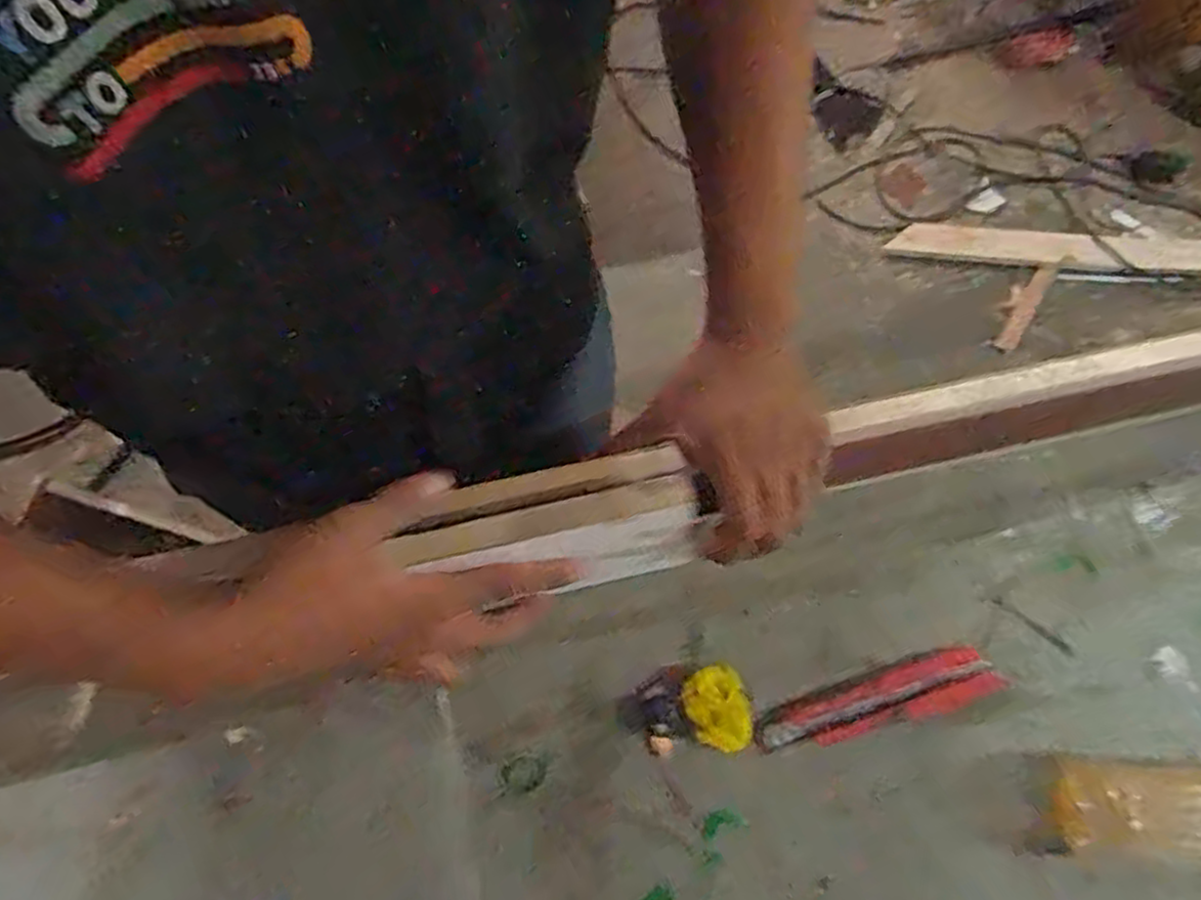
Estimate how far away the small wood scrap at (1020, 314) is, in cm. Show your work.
Endpoints: (1046, 264), (997, 350)
True size ~ 19.8 cm
Size in the image = sqrt((1046 - 997)**2 + (350 - 264)**2) = 99 px
Focal length ~ 740 px
Distance = focal length * true size / size in the image = 740 * 19.8 / 99 = 148.0 cm
